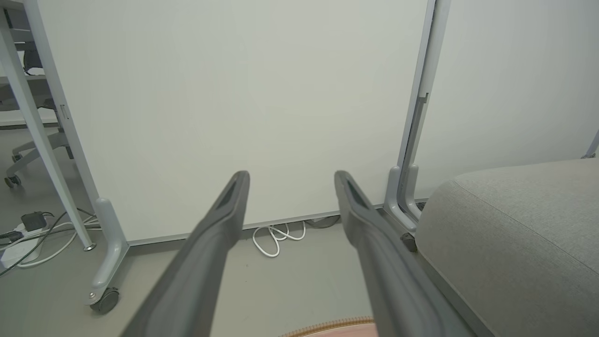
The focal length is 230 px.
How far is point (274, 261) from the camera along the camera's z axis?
2.473 ft

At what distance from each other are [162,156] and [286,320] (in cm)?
55.9

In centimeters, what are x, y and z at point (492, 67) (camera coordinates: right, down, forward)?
(66.7, -32.8, 77.1)

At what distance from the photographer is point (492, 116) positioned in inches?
33.84

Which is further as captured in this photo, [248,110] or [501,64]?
[501,64]

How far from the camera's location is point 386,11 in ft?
2.060

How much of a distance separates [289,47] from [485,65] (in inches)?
26.66

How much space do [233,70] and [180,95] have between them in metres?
0.152

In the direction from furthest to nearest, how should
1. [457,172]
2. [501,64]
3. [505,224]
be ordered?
1. [457,172]
2. [501,64]
3. [505,224]

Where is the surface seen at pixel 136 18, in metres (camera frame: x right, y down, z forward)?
(-0.377, -0.329, 0.507)

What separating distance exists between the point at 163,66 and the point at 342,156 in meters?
0.575

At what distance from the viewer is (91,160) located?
23.67 inches

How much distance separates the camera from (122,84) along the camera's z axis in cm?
55.1

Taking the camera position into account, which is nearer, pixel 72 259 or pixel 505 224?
pixel 505 224

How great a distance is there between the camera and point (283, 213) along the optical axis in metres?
0.818

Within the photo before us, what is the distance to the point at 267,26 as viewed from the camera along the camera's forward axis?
578 millimetres

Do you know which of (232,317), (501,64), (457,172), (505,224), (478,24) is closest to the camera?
(505,224)

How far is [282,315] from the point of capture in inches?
23.39

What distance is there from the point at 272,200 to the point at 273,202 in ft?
0.036

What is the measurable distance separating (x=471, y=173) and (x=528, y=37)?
59.9cm

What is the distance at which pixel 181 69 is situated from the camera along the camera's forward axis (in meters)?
0.569

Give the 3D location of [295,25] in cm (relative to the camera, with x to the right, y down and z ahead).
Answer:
(-1.2, -35.5, 59.1)

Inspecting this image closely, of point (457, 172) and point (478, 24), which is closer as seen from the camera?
point (478, 24)
